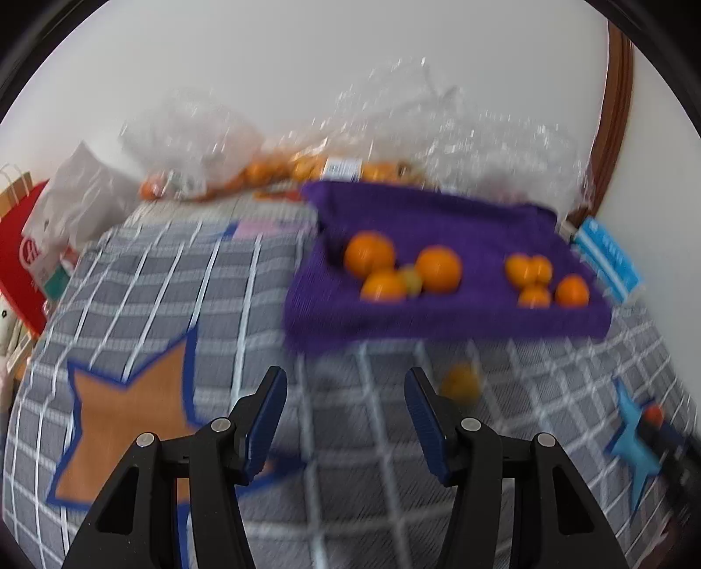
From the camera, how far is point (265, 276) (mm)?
About 214 mm.

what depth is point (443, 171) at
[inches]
About 13.4 in.

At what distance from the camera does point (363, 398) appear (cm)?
About 15.3 cm.

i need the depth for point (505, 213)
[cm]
About 32.5 cm.

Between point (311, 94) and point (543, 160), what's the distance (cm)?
About 36.9 cm.

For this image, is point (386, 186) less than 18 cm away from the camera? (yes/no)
No.

